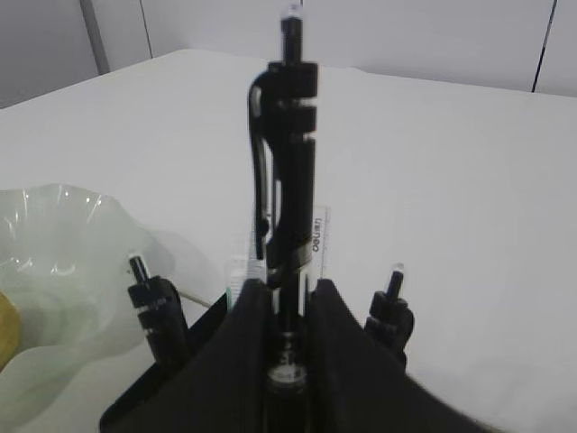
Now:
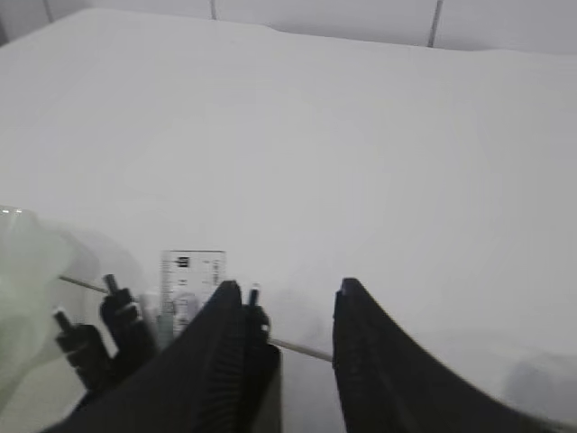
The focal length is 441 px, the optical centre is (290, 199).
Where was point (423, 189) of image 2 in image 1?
[543, 227]
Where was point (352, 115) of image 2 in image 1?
[452, 147]
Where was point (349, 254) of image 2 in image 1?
[454, 286]
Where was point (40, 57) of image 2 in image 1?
[143, 83]
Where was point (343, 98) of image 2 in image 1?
[441, 132]
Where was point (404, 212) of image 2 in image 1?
[521, 248]
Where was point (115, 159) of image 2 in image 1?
[202, 170]
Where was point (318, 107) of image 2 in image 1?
[414, 139]
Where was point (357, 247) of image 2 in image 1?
[464, 280]
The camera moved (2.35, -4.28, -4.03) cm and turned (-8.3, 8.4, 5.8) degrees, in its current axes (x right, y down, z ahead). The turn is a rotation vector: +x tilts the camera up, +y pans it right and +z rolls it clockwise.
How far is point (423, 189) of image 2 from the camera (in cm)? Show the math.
In image 1: (543, 227)
Lens distortion: small
Without the rotation = (543, 227) rotated by (8.3, -8.4, -5.8) degrees = (463, 142)
Shift in y = 142 − 189 = -47 px
Pixels from centre = 142 − 199 = -57 px
Depth = (focal length × move down − pixels from centre × move ahead) ÷ shift = (441 × (-4.28) − (-57) × (-4.03)) ÷ (-47) = (-1887.48 − 229.71) ÷ (-47) = -2117.19 ÷ (-47) = 45.0 cm
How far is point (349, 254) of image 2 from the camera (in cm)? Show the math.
In image 1: (454, 286)
Lens distortion: small
Without the rotation = (454, 286) rotated by (8.3, -8.4, -5.8) degrees = (386, 206)
Shift in y = 206 − 254 = -48 px
Pixels from centre = 206 − 199 = 7 px
Depth = (focal length × move down − pixels from centre × move ahead) ÷ shift = (441 × (-4.28) − 7 × (-4.03)) ÷ (-48) = (-1887.48 − (-28.21)) ÷ (-48) = -1859.27 ÷ (-48) = 38.7 cm
